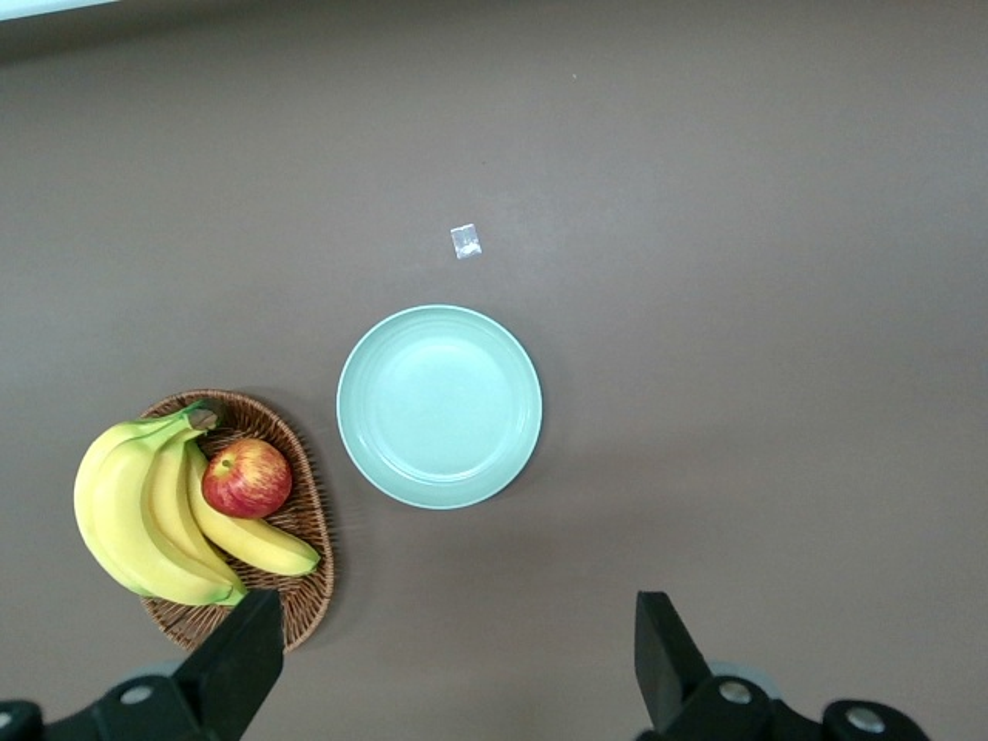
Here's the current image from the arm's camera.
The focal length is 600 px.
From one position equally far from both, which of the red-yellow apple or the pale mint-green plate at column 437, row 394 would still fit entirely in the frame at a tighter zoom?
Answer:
the red-yellow apple
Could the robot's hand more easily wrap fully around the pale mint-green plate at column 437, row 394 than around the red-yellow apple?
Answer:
no
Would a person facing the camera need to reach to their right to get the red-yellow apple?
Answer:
yes
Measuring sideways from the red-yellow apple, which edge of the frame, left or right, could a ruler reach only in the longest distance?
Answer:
right
